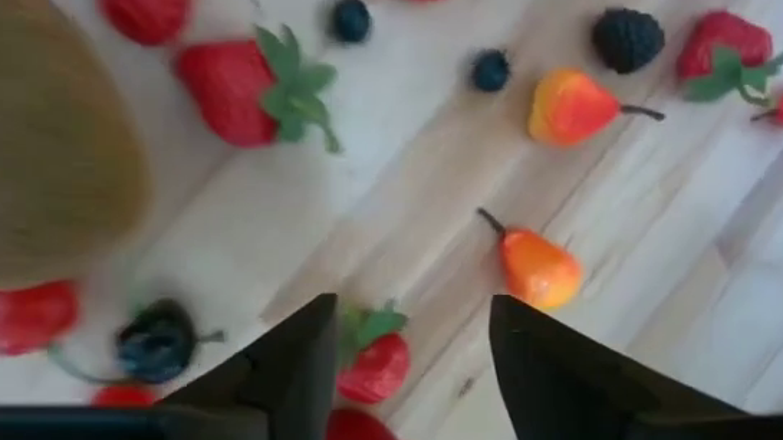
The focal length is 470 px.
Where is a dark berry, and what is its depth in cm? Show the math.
Position in the image: (627, 35)
Edges: (603, 14), (650, 61)
Apparent span = sqrt((650 - 603)^2 + (61 - 14)^2) = 66 px
Physical span: about 2.6 cm
Distance from the camera = focal length * physical span / apparent span = 470 * 2.6 / 66 = 18.5 cm
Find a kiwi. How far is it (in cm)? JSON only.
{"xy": [30, 176], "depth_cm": 8.9}
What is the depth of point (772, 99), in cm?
24.5
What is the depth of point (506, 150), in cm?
19.2
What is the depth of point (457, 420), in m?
0.22
